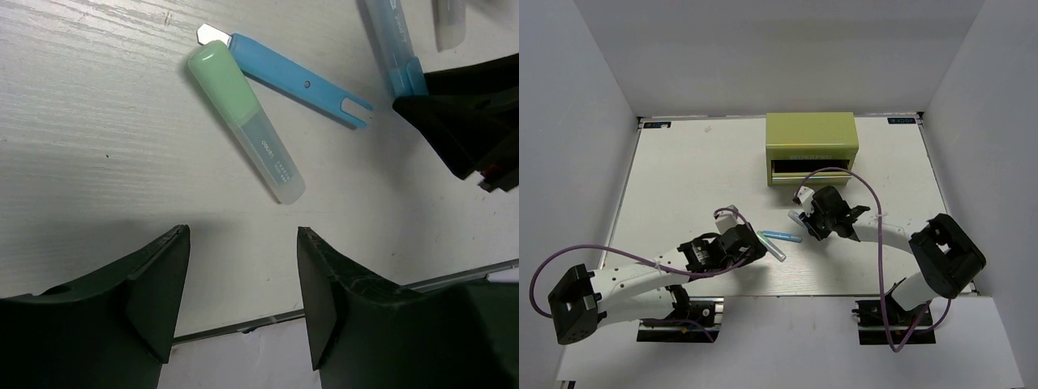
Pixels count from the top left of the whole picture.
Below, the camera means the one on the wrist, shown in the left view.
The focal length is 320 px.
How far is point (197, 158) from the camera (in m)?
0.195
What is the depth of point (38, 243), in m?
0.164
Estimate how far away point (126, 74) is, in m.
0.162
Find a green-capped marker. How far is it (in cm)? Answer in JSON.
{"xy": [243, 117], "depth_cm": 18.5}
